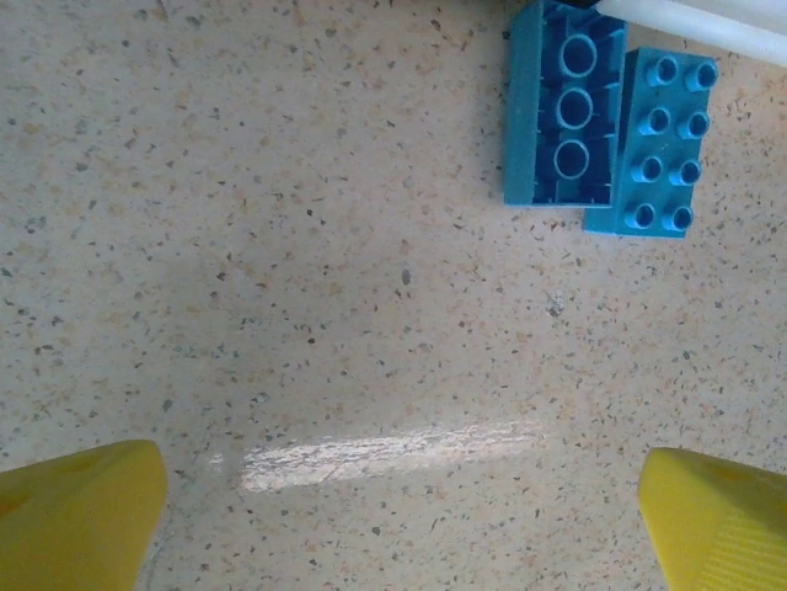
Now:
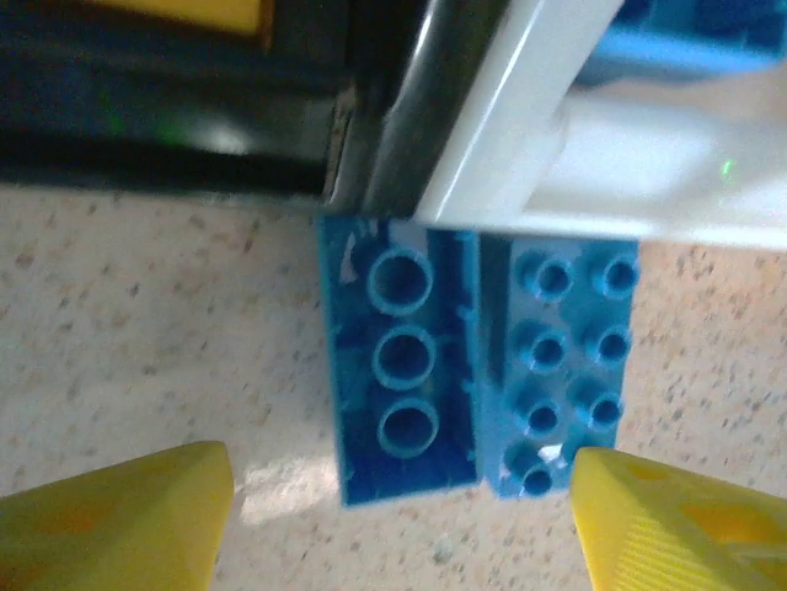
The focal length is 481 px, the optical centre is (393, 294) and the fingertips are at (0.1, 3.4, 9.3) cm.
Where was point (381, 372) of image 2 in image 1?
[560, 116]
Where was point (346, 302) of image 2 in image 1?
[545, 61]
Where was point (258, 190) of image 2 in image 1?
out of view
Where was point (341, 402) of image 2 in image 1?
[536, 129]
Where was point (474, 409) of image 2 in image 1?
[611, 152]
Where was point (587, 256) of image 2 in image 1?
[685, 63]
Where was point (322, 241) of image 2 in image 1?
[540, 18]
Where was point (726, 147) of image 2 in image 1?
out of view
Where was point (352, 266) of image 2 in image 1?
[552, 38]
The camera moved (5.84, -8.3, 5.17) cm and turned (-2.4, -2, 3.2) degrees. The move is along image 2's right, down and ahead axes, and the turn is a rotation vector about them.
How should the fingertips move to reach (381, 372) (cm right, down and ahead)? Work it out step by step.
Match in image 1: (560, 116)
Lens distortion: small
With the camera's turn undone = (560, 116) rotated by (2.4, 2, -3.2) degrees = (571, 80)
Parallax in y = 80 - 372 = -292 px
Pixels from centre = 80 - 294 = -214 px
Depth = (focal length * move down - pixels from centre * move ahead) / parallax = (481 * (-8.3) - (-214) * 5.17) / (-292) = (-3992.3 - (-1106.38)) / (-292) = -2885.92 / (-292) = 9.9 cm
Right of the camera = (x - centre x) * depth / focal length = (381 - 393) * 9.9 / 481 = -0.2 cm
Down from the camera = (y - centre y) * depth / focal length = (372 - 294) * 9.9 / 481 = 1.6 cm
Offset = (right, down, depth) - fingertips = (-0.2, 1.6, 9.9) - (0.1, 3.4, 9.3) = (-0.3, -1.8, 0.6) cm
If I closed now, would that point be between the fingertips? maybe
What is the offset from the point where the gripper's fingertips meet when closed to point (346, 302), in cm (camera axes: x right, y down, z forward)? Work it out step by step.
Match in image 1: (545, 61)
Lens distortion: small
With the camera's turn undone = (545, 61) rotated by (2.4, 2, -3.2) degrees = (553, 24)
Parallax in y = 24 - 302 = -278 px
Pixels from centre = 24 - 294 = -270 px
Depth = (focal length * move down - pixels from centre * move ahead) / parallax = (481 * (-8.3) - (-270) * 5.17) / (-278) = (-3992.3 - (-1395.9)) / (-278) = -2596.4 / (-278) = 9.3 cm
Right of the camera = (x - centre x) * depth / focal length = (346 - 393) * 9.3 / 481 = -0.9 cm
Down from the camera = (y - centre y) * depth / focal length = (302 - 294) * 9.3 / 481 = 0.2 cm
Offset = (right, down, depth) - fingertips = (-0.9, 0.2, 9.3) - (0.1, 3.4, 9.3) = (-1.0, -3.2, 0.0) cm
If I closed now, would that point be between the fingertips? no
